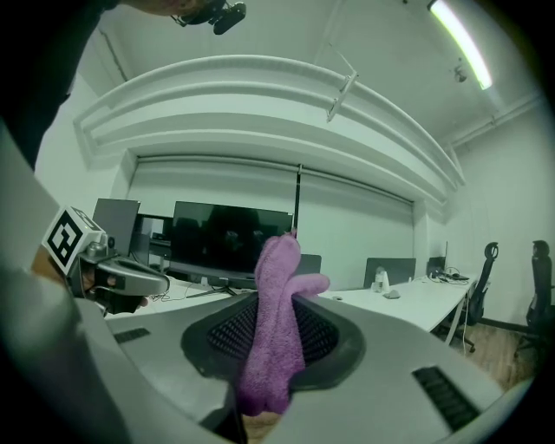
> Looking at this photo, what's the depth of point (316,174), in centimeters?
117.4 centimeters
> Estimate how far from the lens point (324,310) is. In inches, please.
2.7 inches
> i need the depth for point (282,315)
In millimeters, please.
87 millimeters
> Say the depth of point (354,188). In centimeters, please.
124.9 centimeters
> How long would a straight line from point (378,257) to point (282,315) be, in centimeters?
158.9 centimeters
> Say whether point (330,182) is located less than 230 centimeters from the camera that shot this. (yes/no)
Yes
